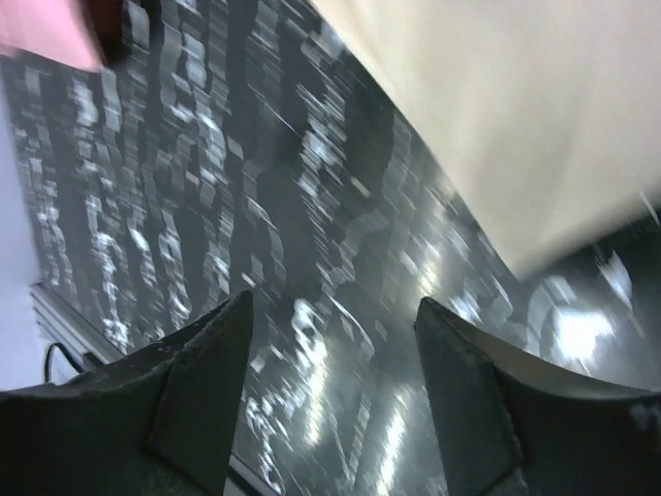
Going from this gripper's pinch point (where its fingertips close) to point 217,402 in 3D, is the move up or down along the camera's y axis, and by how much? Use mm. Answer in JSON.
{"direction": "down", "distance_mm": 20}

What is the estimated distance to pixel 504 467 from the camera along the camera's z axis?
7.0 centimetres

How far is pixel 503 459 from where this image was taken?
7.0 cm

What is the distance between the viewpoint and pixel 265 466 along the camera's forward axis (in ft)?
1.181

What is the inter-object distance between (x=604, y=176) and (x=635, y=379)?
8.4 cm

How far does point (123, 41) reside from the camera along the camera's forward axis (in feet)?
1.047

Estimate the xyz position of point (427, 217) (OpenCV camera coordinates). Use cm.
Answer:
(4.5, -1.7, 19.9)

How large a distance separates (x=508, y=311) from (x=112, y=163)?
37.2 cm

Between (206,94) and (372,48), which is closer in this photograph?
(372,48)

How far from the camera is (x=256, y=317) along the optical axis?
308 millimetres

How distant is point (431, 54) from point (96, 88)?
0.330 metres

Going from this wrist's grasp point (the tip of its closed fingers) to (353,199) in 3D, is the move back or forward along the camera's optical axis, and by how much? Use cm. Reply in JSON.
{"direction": "forward", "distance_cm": 7.4}

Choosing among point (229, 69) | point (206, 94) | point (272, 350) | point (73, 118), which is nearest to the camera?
point (229, 69)

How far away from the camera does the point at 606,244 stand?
155 mm

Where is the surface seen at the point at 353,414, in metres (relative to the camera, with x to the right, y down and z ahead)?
(0.013, 0.109, 0.270)

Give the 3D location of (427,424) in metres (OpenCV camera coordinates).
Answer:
(0.054, 0.100, 0.234)

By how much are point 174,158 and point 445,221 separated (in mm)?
228

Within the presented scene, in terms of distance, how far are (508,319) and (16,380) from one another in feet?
2.821

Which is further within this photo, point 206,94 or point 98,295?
point 98,295

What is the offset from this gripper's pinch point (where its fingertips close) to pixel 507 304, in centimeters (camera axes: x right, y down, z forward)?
(8.2, 0.5, 3.7)

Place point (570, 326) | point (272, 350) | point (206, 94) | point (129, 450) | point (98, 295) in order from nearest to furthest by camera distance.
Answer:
point (129, 450), point (570, 326), point (206, 94), point (272, 350), point (98, 295)

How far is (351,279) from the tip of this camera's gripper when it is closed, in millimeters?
91

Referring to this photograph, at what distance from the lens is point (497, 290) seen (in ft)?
0.614

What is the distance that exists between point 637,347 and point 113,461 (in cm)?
18.2

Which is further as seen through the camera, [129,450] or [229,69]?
[229,69]

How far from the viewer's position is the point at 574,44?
0.142 meters

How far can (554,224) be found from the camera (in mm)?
162
